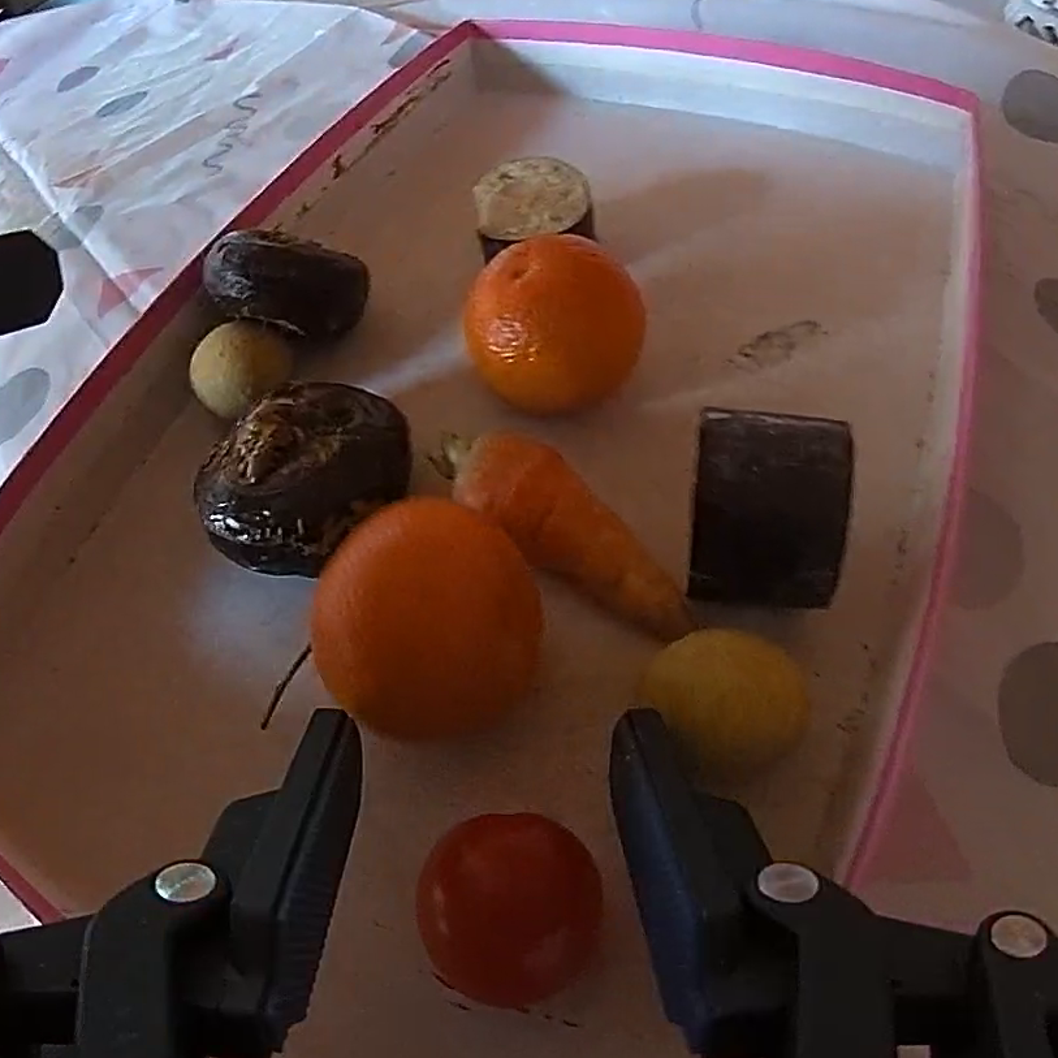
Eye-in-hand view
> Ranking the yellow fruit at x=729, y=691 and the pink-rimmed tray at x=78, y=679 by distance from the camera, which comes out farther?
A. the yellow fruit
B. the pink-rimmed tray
B
